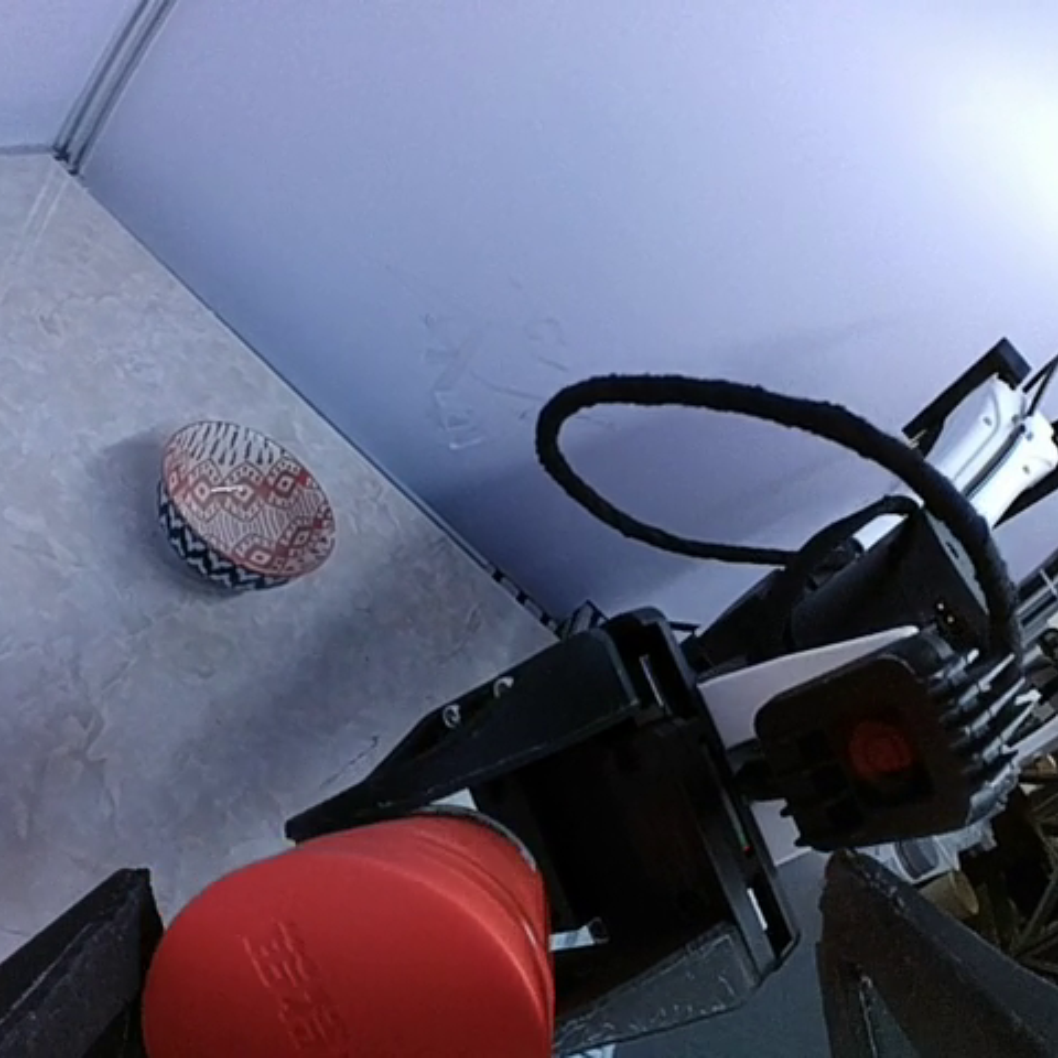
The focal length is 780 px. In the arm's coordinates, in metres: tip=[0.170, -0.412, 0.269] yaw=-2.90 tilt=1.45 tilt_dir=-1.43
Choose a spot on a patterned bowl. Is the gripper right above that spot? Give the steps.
Patterned bowl: pixel (243, 512)
Going straight down, the gripper lands at: (492, 915)
Gap right in the image ≈ -0.012 m
Gap up in the image ≈ 0.362 m
Image right, in the arm's axes = (cos(yaw), sin(yaw)) = (cos(-2.90), sin(-2.90)) = (-0.971, -0.239)
Image up, in the arm's axes = (-sin(yaw), cos(yaw)) = (0.239, -0.971)
Move = gap right · image right + gap up · image up = -0.012 · (-0.971, -0.239) + 0.362 · (0.239, -0.971) = (0.098, -0.349) m
Goal = tip + move = (0.170, -0.412) + (0.098, -0.349) = (0.268, -0.761) m
Length of the move = √(0.098² + (-0.349)²) = 0.362 m
Lined up (within 0.02 m)? 0.362 ≥ 0.02, so no
